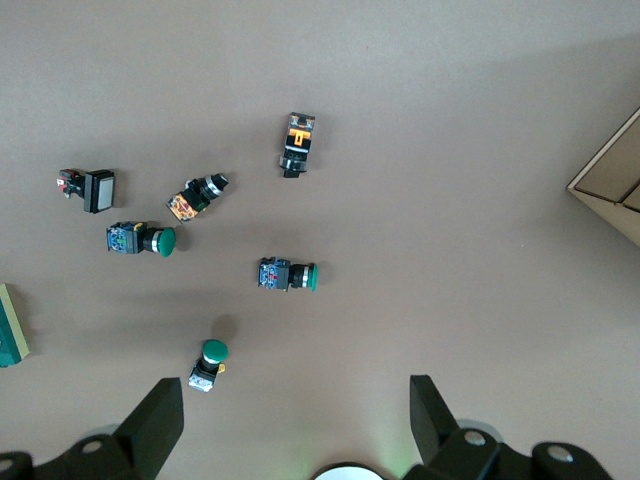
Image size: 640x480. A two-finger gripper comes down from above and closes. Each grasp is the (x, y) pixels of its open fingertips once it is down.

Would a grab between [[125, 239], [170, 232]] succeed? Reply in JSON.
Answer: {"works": false, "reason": "too_narrow"}

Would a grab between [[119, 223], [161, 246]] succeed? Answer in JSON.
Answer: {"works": false, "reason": "too_narrow"}

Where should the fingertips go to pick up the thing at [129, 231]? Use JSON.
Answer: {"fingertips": [[144, 215], [146, 254]]}

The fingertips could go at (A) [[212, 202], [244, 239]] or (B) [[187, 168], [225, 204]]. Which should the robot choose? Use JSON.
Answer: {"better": "B", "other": "finger_hits_object"}

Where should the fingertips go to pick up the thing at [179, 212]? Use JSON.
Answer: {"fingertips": [[183, 175], [216, 209]]}

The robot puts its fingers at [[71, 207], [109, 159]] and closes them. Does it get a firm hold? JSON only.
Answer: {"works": true}

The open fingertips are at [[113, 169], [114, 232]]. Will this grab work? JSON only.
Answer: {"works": false, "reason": "slips"}

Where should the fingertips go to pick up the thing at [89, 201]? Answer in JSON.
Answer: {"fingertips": [[94, 219], [98, 154]]}

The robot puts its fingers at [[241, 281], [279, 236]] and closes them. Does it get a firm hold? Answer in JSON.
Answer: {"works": false, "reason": "slips"}

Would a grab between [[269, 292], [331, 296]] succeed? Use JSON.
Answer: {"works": false, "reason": "misses"}

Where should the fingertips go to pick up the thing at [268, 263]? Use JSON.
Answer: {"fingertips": [[257, 277], [321, 268]]}

